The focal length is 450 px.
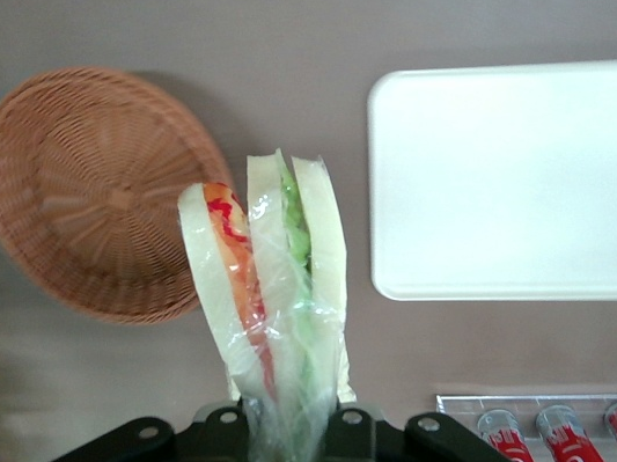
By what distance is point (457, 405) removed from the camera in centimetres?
60.5

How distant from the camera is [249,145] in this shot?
1.676ft

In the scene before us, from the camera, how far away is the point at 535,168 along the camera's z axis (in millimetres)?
480

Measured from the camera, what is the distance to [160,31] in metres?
0.479

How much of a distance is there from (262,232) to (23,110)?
17.89 inches

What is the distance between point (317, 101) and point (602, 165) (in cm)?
31.6

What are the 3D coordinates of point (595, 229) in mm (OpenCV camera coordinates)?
(329, -1, 497)

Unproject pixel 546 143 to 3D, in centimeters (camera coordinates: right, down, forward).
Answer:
(25.5, -9.4, 46.9)

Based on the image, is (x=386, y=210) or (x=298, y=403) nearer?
(x=298, y=403)

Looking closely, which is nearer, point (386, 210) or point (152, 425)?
point (152, 425)

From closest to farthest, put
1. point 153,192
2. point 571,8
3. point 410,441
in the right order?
point 410,441, point 571,8, point 153,192

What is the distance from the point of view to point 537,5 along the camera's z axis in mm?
427

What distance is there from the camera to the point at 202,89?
49.5cm

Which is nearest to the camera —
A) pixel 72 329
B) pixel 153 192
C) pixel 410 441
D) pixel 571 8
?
pixel 410 441

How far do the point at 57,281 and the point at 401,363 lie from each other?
0.445 meters

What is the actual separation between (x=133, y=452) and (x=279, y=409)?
36mm

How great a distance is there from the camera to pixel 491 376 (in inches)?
23.04

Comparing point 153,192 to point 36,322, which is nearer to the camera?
point 153,192

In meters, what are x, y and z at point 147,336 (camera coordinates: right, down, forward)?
(-0.221, 0.146, 0.627)

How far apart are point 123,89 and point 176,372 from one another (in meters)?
0.392

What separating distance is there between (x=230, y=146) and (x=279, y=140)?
0.185 feet

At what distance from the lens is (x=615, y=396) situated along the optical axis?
0.572 metres

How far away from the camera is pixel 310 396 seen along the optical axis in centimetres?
11.9
